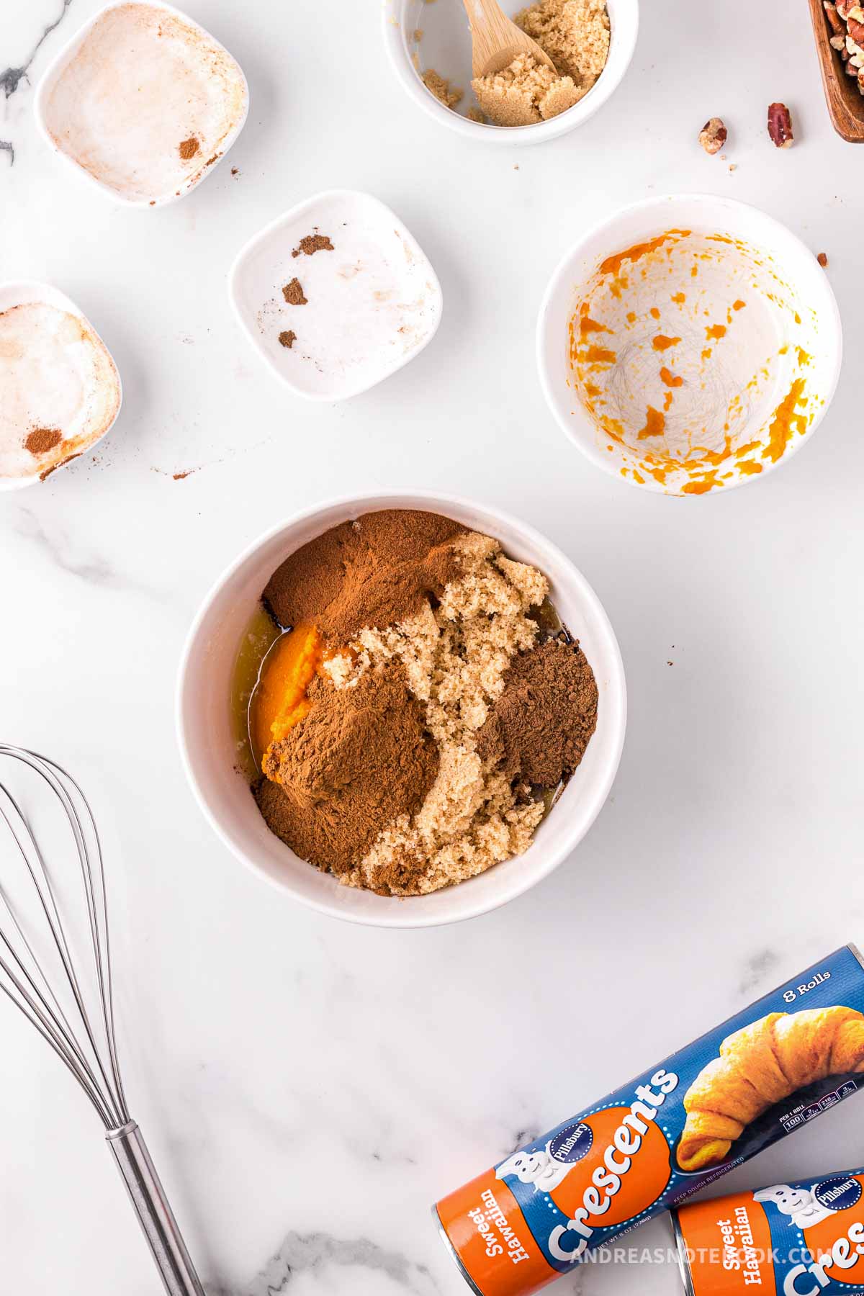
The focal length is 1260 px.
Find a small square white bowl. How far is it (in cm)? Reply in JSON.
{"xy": [340, 296], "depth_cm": 52.3}
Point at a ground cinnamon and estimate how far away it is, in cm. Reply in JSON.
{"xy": [364, 572], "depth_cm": 47.6}
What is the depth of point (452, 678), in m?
0.47
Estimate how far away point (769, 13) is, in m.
0.51
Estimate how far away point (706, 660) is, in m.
0.53
